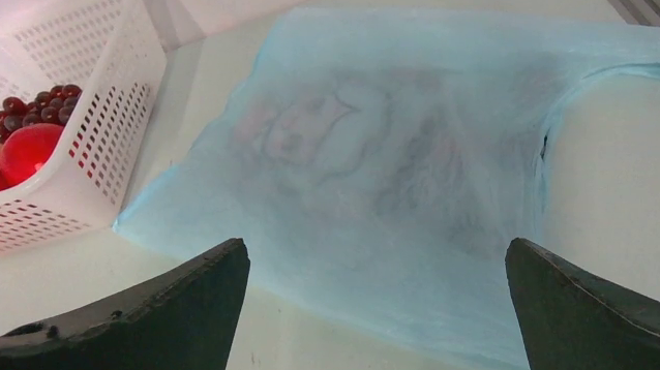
**Advance the TCP 10 centimeters along its approach direction: would it remain short of the thin translucent light-blue plastic bag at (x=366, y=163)?**
yes

**For alignment with the red fruit at (x=28, y=148), what lateral step should the arm take? I need it in cm.**
left 34.1

**47 centimeters forward along the gripper axis — would that still leave it short of the red fruit at (x=28, y=148)?**
no

**Left/right offset of the thin translucent light-blue plastic bag with respect to the end effector? I need it in cm.**
left 1.0

